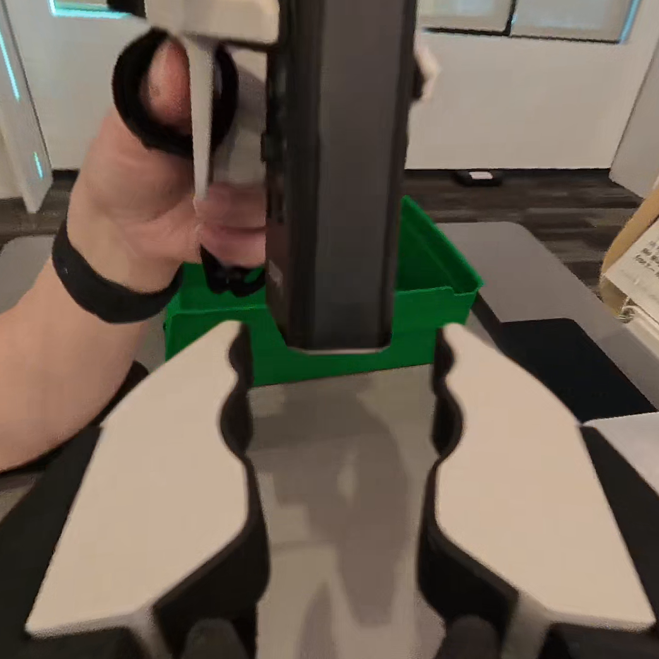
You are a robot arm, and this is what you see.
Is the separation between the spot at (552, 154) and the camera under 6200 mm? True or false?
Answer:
True.
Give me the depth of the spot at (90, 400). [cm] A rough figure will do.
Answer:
36
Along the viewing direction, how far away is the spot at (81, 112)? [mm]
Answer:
2638
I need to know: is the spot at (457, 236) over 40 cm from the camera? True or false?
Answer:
True.
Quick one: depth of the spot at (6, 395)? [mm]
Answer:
339
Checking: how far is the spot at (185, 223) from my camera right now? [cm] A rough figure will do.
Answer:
23
